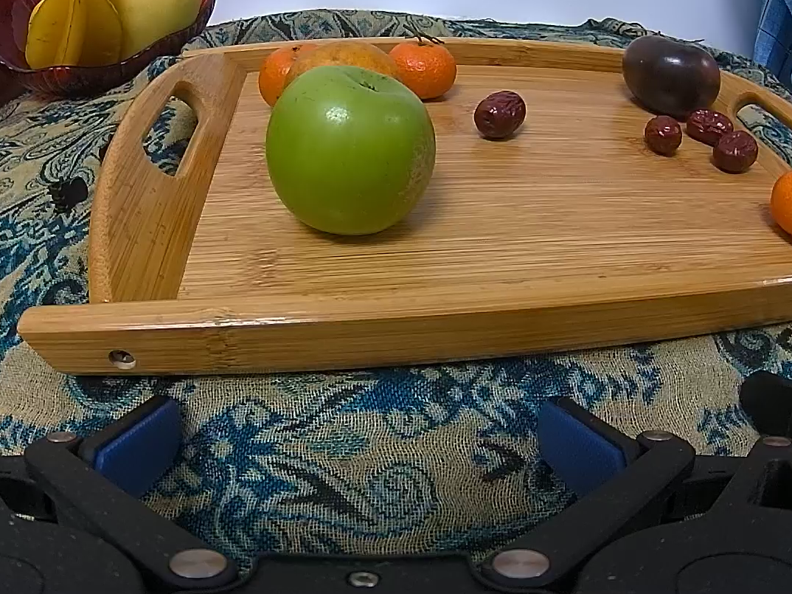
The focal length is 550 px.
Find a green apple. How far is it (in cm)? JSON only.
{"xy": [350, 137], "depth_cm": 17.1}
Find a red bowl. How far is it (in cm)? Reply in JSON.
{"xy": [6, 23], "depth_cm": 39.4}
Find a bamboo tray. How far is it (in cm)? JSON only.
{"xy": [555, 237], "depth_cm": 20.4}
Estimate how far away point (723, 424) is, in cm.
14.6
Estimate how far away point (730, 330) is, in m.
0.170
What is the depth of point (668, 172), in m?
0.244
